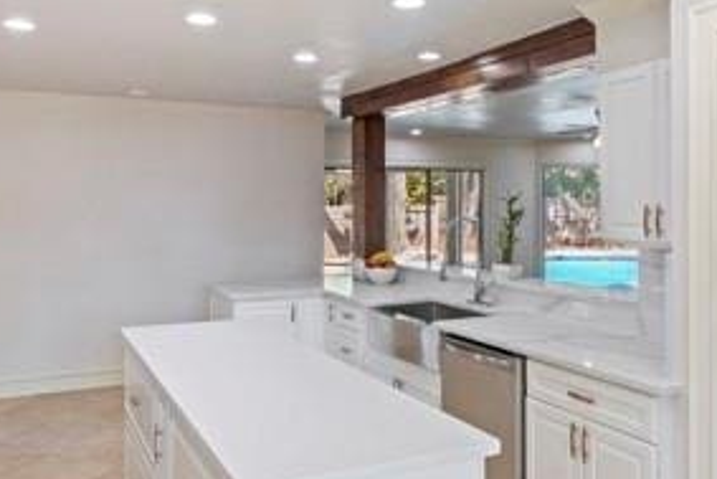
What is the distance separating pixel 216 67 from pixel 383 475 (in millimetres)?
3468

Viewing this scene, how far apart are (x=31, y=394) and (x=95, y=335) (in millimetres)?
625

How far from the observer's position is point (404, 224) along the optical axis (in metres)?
9.77

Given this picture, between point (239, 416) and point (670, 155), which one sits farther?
point (670, 155)

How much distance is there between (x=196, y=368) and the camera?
8.32ft

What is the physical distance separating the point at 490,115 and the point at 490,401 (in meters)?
4.17

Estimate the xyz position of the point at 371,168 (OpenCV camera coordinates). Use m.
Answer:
(0.10, -0.59, 5.78)

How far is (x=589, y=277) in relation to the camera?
5.79 metres

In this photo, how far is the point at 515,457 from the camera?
315 centimetres

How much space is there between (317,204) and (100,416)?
2662mm

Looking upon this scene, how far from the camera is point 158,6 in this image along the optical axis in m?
3.16

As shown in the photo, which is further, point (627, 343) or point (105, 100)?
point (105, 100)

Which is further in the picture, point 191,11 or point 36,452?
point 36,452

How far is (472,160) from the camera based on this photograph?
9.51 m

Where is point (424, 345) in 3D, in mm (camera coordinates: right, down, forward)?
(380, 607, 4184)

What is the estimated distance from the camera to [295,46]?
13.1ft

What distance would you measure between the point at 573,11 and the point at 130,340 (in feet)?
7.96

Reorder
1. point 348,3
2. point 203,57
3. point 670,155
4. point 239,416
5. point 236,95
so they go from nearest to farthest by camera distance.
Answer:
point 239,416
point 670,155
point 348,3
point 203,57
point 236,95

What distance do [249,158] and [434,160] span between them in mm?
3564

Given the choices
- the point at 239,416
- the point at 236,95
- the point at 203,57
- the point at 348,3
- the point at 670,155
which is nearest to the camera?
the point at 239,416

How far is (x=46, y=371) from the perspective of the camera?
5.72 m

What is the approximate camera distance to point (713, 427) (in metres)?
2.34

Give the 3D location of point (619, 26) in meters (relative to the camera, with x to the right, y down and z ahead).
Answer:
(1.12, -0.92, 3.04)
